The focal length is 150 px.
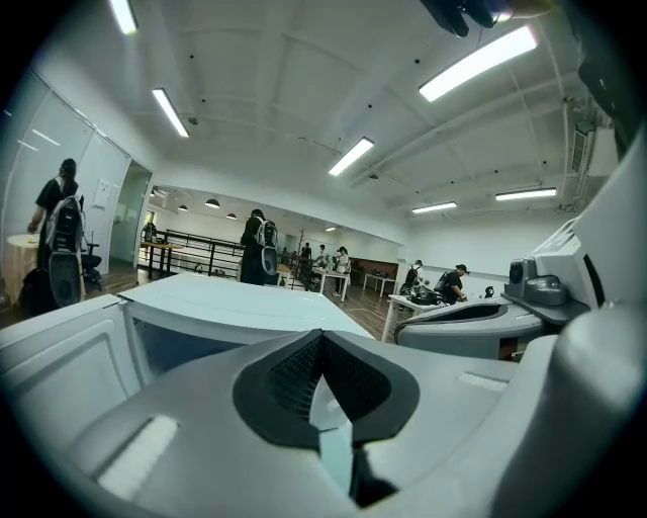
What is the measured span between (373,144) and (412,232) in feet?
13.48

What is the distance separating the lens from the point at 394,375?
0.155ft

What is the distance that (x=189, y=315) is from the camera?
0.532ft

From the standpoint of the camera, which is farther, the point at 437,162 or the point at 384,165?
the point at 384,165

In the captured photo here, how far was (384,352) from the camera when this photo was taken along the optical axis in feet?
0.22

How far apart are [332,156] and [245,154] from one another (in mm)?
2014

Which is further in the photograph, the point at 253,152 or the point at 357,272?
the point at 357,272

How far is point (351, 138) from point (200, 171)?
3309mm

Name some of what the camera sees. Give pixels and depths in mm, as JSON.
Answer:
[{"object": "microwave", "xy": [222, 304], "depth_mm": 230}]

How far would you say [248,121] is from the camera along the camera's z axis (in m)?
2.22

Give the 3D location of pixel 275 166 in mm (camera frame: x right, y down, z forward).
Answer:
(-1118, -2121, 3203)

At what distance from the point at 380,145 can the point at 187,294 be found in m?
3.46

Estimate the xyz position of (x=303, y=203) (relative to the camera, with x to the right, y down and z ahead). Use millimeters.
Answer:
(-473, -1299, 3644)

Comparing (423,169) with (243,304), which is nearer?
(243,304)

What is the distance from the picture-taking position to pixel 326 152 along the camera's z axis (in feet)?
9.96

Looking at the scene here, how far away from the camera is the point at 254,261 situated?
7.002 feet

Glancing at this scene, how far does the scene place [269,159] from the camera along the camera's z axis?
311.4cm

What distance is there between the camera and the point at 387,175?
314.8 cm
